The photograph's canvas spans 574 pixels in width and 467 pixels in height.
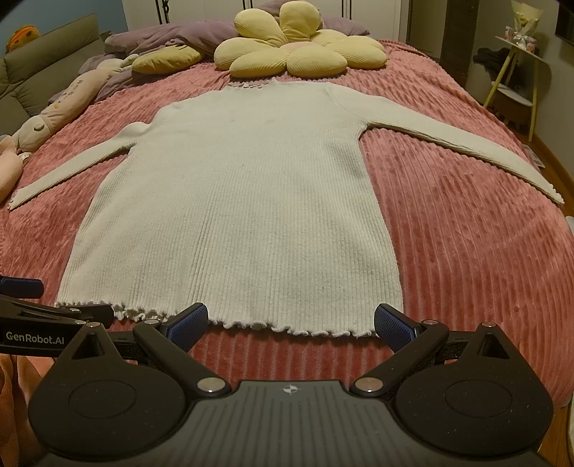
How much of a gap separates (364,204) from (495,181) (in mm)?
217

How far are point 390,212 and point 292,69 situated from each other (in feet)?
1.633

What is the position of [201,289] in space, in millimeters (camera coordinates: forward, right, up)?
(234, -80, -42)

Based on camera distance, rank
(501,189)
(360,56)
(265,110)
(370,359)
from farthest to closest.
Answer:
1. (360,56)
2. (265,110)
3. (501,189)
4. (370,359)

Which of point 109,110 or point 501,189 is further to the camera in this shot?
point 109,110

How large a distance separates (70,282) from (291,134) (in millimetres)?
366

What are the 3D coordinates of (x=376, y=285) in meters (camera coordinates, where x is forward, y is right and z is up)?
(0.215, 0.073, -0.035)

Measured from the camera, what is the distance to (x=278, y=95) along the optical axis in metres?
0.479

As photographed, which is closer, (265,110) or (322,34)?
(265,110)

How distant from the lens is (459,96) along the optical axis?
469mm

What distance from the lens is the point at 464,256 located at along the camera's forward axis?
226mm

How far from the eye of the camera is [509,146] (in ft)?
1.151

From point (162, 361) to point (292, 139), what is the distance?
1.154ft

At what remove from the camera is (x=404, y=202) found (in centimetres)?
27.0

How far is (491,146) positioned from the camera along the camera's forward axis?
33.2 cm

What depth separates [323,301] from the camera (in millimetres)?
217

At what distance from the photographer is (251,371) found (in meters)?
0.194

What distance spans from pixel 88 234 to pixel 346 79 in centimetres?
58.7

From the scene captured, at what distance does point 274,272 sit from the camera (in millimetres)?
237

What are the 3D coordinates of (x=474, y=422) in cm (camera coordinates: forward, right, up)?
(3.6, 3.8, -3.7)

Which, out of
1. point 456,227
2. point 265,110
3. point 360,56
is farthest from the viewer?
point 360,56

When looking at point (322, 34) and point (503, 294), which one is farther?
point (322, 34)

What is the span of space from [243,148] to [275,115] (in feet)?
0.367
